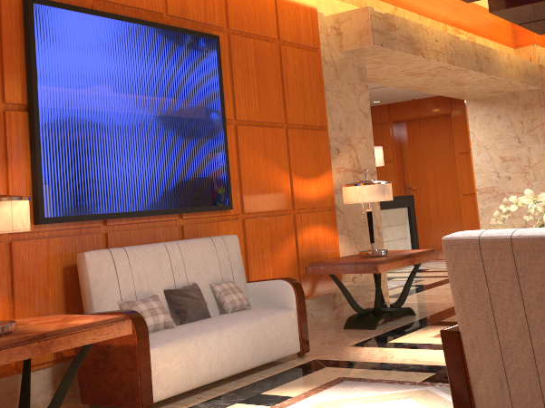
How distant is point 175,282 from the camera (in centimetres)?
558

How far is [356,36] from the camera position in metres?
8.50

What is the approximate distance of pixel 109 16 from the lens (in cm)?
554

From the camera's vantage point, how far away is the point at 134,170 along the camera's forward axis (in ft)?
18.6

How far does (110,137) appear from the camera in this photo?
550 centimetres

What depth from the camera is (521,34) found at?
13.6m

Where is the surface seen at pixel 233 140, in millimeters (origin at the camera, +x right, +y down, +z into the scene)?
(-329, -540, 6768)

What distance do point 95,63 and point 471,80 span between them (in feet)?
24.9

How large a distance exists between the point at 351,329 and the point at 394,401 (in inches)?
104

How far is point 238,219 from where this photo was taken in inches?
267

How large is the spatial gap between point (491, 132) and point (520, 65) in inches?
64.6

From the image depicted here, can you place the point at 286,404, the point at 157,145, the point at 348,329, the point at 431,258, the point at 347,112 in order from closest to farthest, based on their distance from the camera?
the point at 286,404, the point at 157,145, the point at 348,329, the point at 431,258, the point at 347,112

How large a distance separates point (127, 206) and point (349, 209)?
3.37m

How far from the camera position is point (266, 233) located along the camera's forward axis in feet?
23.2

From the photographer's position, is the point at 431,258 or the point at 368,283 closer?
the point at 431,258

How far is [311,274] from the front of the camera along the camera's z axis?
7.24 metres

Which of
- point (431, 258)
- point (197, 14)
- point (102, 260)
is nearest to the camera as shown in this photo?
point (102, 260)

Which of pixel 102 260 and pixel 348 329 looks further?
pixel 348 329

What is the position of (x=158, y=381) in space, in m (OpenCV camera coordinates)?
(-0.66, 1.02, 4.77)

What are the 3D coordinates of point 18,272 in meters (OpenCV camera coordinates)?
(-1.54, 0.41, 4.87)

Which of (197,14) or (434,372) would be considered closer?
(434,372)

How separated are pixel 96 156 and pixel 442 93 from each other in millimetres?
8761

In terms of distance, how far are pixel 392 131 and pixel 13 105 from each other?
1231 centimetres
